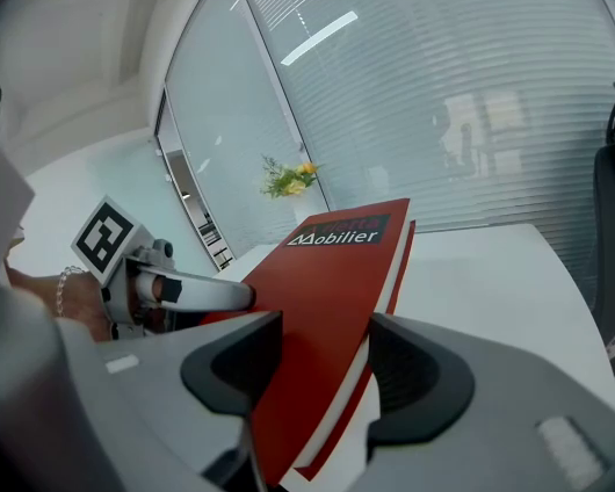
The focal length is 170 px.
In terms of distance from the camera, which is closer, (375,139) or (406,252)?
(406,252)

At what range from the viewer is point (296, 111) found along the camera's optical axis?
19.71 inches

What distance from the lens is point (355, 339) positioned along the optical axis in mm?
101

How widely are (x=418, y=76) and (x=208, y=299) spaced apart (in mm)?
586

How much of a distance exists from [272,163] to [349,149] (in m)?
0.244

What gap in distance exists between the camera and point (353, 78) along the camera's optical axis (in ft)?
1.136

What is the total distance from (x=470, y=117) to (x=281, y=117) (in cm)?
59.5

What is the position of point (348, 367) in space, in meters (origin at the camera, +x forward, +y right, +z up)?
(0.090, 0.022, -0.070)

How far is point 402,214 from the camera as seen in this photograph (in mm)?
149

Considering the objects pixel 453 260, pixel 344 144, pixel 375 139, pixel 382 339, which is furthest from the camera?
pixel 344 144

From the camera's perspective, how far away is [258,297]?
0.156 metres

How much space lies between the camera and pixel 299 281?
0.489ft

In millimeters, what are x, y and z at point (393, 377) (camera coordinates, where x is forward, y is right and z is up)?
(75, 43, -71)

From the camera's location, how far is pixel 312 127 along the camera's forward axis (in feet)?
1.651

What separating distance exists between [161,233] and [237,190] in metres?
1.643

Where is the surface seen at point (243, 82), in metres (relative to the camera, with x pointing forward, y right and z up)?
(0.533, -0.289, 0.665)

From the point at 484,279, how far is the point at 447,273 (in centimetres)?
7.6

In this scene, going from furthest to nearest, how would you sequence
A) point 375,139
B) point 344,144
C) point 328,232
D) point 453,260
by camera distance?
1. point 344,144
2. point 375,139
3. point 453,260
4. point 328,232

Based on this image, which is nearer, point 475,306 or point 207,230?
point 475,306

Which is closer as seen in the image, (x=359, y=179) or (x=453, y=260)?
(x=453, y=260)

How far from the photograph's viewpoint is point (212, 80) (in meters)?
0.603

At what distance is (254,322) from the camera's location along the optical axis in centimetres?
9.5

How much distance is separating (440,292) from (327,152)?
51.2 cm
